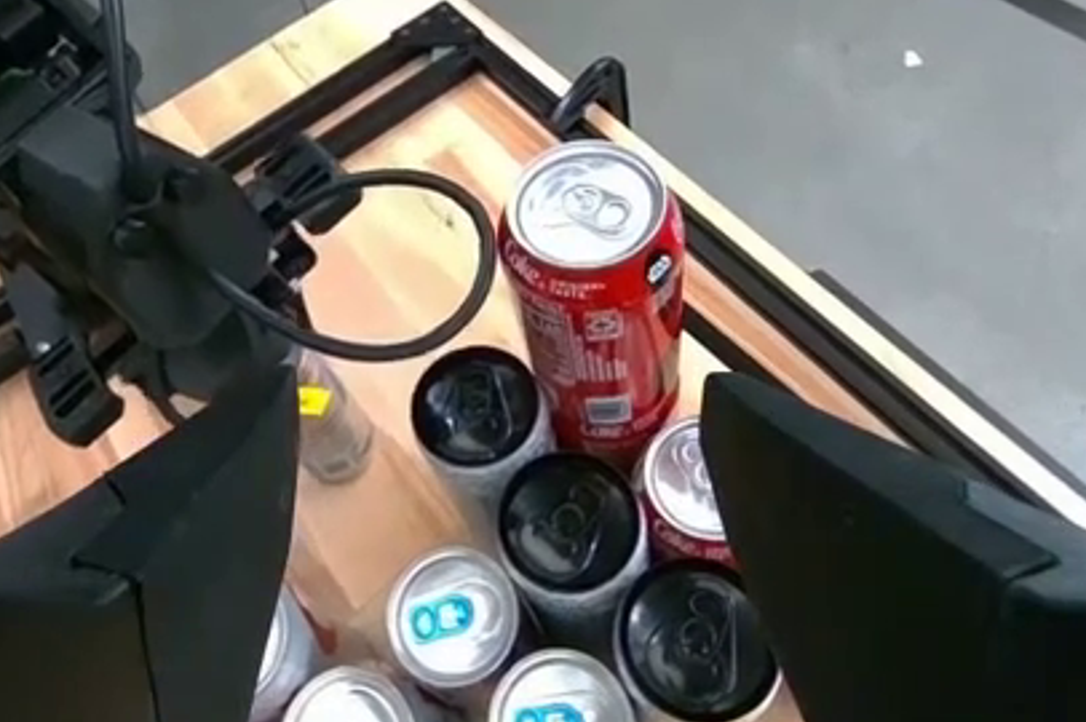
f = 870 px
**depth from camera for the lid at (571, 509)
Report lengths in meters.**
0.326 m

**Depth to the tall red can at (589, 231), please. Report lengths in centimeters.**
28.5 cm

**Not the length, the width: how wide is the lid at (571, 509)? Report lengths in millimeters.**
53 mm

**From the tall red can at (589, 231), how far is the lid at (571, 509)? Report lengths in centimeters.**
11.1 cm

